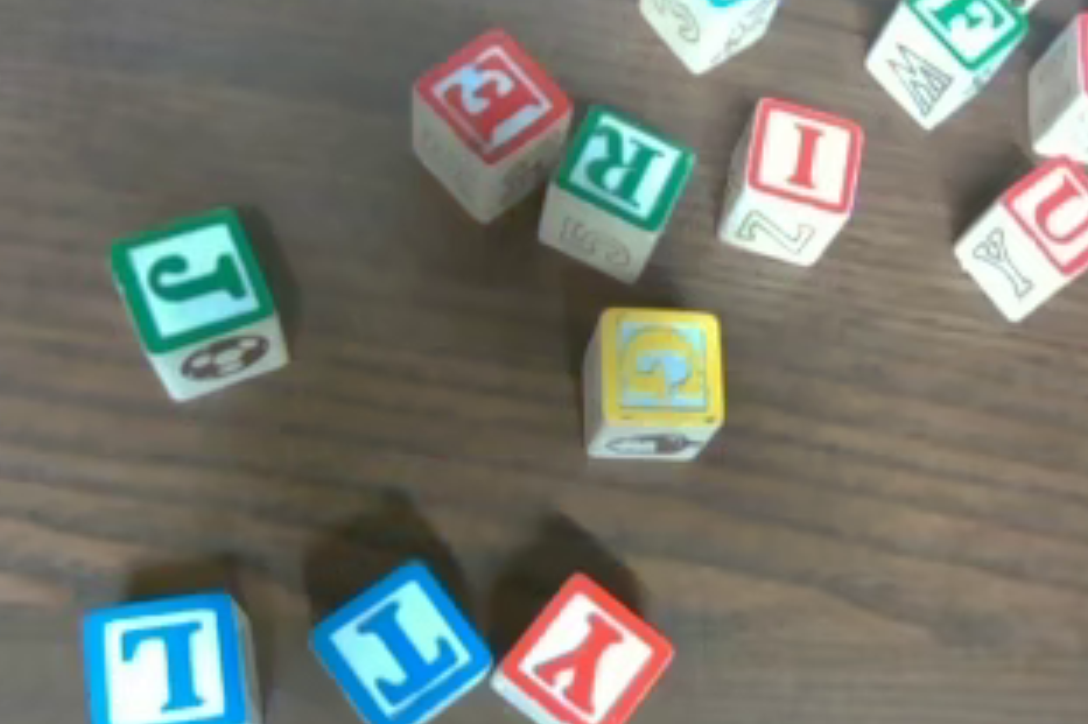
Prompt: Counting objects from the left edge of the photo, would the blue block @ (404, 652) be counted before the yellow block @ (652, 344)?
Response: yes

Prompt: If things can only be pushed rightward in the camera's view, which of the yellow block @ (652, 344) or the blue block @ (404, 652) should be pushed to widen the gap between them?
Response: the yellow block

Prompt: Suppose a haze effect is added that grows stronger toward the top of the picture; which of the blue block @ (404, 652) or the yellow block @ (652, 344) looks hazier?
Response: the yellow block

Prompt: In OpenGL-style texture coordinates with v = 0 at the bottom of the image, which has the smaller v, the yellow block @ (652, 344) or the blue block @ (404, 652)?
Response: the blue block

